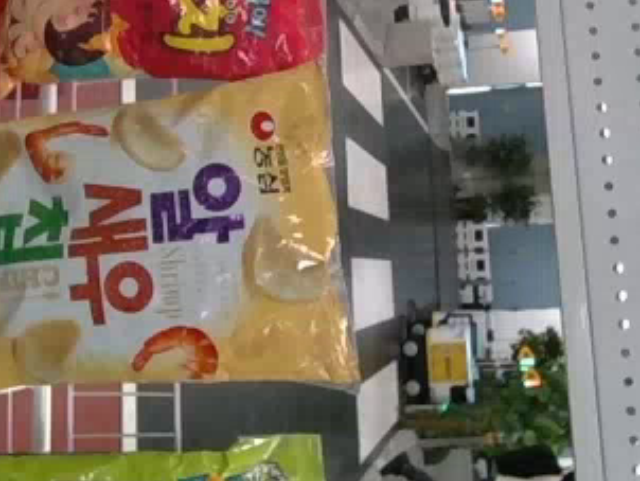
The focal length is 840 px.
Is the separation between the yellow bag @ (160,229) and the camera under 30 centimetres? No.
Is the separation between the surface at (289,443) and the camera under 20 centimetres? No.
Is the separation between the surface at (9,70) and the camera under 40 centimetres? No.
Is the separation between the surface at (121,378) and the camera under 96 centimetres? Yes.
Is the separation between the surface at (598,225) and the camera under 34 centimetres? No.
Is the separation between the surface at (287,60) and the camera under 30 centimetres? No.
